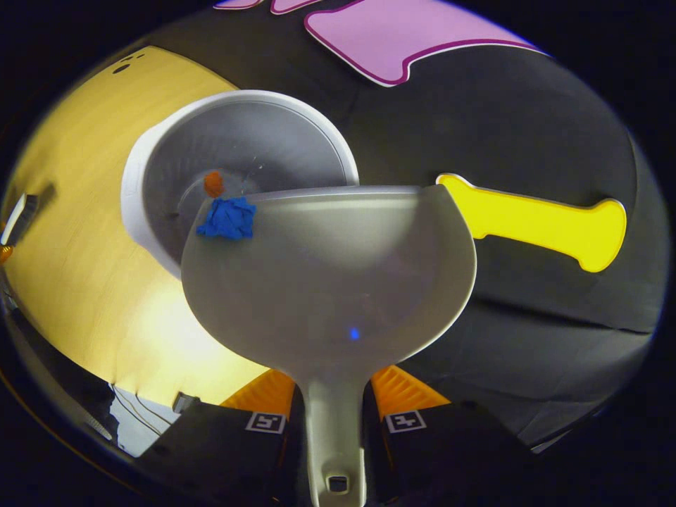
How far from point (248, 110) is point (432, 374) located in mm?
798

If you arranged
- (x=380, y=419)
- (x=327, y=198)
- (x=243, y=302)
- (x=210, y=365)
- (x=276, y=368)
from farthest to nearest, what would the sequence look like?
(x=210, y=365) → (x=327, y=198) → (x=243, y=302) → (x=276, y=368) → (x=380, y=419)

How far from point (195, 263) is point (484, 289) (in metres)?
0.549

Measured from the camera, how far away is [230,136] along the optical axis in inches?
8.58

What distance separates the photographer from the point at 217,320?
12.5 centimetres

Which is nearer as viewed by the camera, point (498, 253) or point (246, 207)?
point (246, 207)

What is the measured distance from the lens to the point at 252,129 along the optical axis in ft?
0.739

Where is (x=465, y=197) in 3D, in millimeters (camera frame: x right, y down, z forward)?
(180, -90, 274)

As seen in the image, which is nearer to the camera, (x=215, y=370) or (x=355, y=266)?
(x=355, y=266)

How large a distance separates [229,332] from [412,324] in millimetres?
122

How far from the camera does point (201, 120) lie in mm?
159

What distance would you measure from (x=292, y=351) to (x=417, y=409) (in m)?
0.092

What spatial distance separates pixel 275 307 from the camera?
0.161m

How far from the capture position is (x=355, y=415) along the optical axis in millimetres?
78

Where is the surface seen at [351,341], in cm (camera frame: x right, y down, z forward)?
(1.0, 7.1, 14.8)

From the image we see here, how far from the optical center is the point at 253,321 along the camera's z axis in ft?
0.484

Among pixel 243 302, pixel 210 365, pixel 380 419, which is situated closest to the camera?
pixel 380 419

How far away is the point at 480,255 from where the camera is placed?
36.9 centimetres

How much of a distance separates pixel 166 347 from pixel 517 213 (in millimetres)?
626

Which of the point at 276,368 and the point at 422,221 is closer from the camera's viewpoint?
the point at 276,368

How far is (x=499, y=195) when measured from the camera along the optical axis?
22.2 centimetres

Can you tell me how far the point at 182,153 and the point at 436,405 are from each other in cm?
30.5

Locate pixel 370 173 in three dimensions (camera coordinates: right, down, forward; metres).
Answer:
(0.058, -0.159, 0.370)
